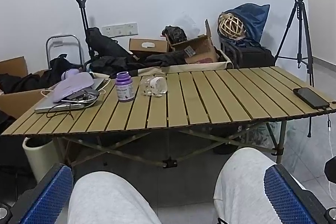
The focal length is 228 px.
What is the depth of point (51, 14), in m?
1.402
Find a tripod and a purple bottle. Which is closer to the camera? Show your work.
Tripod: at (300, 30), depth ≈ 127.1 cm
Purple bottle: at (124, 86), depth ≈ 76.1 cm
Compare the depths: 76.1 < 127.1
Closer to the camera: purple bottle
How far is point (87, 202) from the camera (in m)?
0.318
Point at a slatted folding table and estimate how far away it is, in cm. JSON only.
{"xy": [224, 100], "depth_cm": 71.6}
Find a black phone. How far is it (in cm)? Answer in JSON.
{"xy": [311, 97], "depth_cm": 64.2}
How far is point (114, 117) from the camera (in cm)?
67.9
